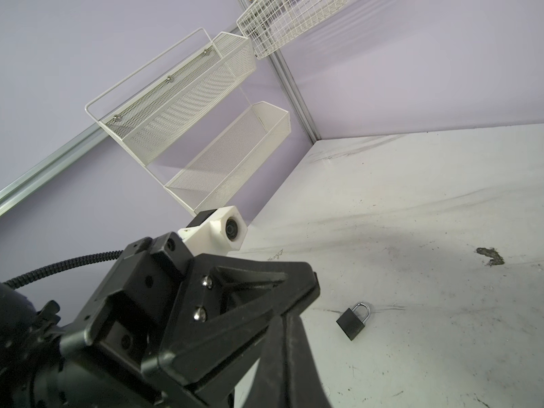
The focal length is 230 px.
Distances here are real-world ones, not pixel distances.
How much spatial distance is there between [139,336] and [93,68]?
548 mm

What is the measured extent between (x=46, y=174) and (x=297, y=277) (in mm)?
544

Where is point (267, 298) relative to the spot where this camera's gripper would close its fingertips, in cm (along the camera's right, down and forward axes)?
(-0.6, -0.1, 2.8)

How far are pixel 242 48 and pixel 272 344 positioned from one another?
0.537 meters

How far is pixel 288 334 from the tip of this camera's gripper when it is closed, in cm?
1.5

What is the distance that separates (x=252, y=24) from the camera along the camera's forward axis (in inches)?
22.62

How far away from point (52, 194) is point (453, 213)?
73.0cm

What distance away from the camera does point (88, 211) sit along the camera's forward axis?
0.506m

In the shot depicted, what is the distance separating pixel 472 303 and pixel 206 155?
57.9 cm

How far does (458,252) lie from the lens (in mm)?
318

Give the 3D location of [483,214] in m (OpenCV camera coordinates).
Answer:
(0.321, 0.015, 0.330)

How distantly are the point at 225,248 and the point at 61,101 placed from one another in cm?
48.0

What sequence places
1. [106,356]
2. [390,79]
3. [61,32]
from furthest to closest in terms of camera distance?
[390,79]
[61,32]
[106,356]

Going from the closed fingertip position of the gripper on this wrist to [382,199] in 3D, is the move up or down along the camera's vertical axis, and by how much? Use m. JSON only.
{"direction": "up", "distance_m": 0.057}

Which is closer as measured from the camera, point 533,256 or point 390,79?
point 533,256

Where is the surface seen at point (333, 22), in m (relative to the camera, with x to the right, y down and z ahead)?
(0.145, -0.399, 0.522)

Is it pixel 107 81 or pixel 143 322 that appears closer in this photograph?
pixel 143 322

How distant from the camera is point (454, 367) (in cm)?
24.9

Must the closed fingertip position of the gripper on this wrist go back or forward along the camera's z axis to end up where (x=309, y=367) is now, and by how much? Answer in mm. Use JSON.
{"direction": "back", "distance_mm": 29}

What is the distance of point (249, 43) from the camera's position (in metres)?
0.478

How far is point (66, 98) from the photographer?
0.452 meters

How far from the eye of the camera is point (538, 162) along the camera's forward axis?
0.331 m

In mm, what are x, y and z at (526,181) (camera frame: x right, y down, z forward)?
(385, -32, 325)

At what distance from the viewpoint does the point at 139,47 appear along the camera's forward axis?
1.641 feet

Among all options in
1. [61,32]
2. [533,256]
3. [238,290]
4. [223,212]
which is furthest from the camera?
[61,32]

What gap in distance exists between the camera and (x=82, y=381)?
0.394 ft

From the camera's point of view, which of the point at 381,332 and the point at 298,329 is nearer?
the point at 298,329
